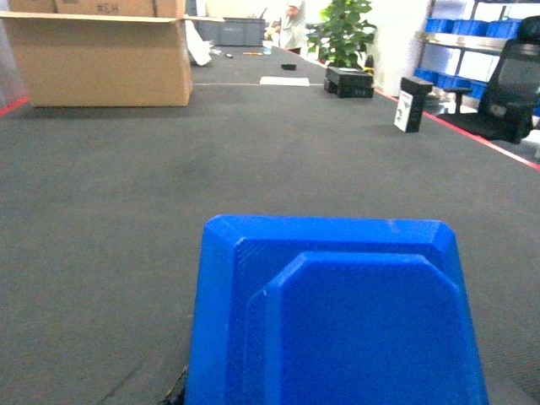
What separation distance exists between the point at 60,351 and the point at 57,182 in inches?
15.79

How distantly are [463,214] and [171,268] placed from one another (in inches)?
18.62

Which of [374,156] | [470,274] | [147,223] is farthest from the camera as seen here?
[374,156]

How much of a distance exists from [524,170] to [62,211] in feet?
3.005

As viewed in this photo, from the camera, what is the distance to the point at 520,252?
484 millimetres

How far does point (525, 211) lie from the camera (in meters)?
0.590

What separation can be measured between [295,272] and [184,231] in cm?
46.1

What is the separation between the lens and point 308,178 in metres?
0.671

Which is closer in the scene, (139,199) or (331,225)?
(331,225)

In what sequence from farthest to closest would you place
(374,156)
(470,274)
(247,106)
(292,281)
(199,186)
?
(247,106), (374,156), (199,186), (470,274), (292,281)

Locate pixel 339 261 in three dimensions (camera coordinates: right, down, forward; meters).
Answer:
(0.012, 0.010, 0.066)

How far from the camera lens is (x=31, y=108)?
102.7 cm

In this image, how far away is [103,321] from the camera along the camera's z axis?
1.170 feet

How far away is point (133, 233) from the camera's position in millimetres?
494

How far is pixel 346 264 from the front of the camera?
0.066 m

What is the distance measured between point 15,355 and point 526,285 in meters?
0.568

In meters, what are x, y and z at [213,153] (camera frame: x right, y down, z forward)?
(-0.142, -0.129, 0.765)

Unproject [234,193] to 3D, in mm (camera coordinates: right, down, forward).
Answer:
(-77, -31, 606)

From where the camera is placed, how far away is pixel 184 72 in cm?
105.4

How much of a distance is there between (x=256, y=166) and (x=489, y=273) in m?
0.454

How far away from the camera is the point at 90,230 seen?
495mm

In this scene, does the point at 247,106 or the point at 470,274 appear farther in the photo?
the point at 247,106

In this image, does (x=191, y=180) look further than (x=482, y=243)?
Yes
